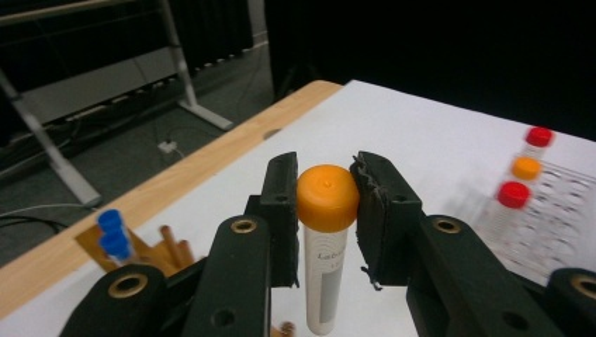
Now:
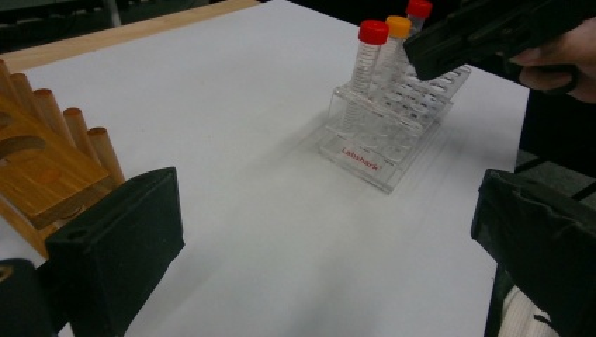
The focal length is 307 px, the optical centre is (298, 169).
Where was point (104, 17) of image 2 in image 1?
[178, 87]
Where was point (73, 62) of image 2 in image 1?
[203, 190]
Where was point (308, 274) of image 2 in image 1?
out of view
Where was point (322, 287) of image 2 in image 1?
out of view
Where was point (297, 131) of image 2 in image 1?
hidden
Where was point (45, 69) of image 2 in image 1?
[184, 201]
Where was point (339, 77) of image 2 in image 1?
[439, 174]
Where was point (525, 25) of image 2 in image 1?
out of view
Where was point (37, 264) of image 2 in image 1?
out of view
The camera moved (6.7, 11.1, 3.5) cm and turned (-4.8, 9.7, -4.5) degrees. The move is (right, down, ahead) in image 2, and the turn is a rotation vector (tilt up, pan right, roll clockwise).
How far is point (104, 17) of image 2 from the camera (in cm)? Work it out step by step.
Match in image 1: (178, 87)
Lens distortion: small
With the camera's turn undone = (178, 87) rotated by (4.8, -9.7, 4.5) degrees = (117, 38)
Parallax in y = 38 - 17 = 21 px
Pixels from centre = 38 - 169 = -131 px
Depth = (focal length · move down - pixels from centre · move ahead) / parallax = (307 · 11.1 - (-131) · 3.5) / 21 = (3407.7 - (-458.5)) / 21 = 3866.2 / 21 = 184.1 cm
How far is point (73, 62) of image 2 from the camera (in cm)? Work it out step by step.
Match in image 1: (203, 190)
Lens distortion: small
With the camera's turn undone = (203, 190) rotated by (4.8, -9.7, 4.5) degrees = (142, 155)
Parallax in y = 155 - 62 = 93 px
Pixels from centre = 155 - 169 = -14 px
Depth = (focal length · move down - pixels from centre · move ahead) / parallax = (307 · 11.1 - (-14) · 3.5) / 93 = (3407.7 - (-49)) / 93 = 3456.7 / 93 = 37.2 cm
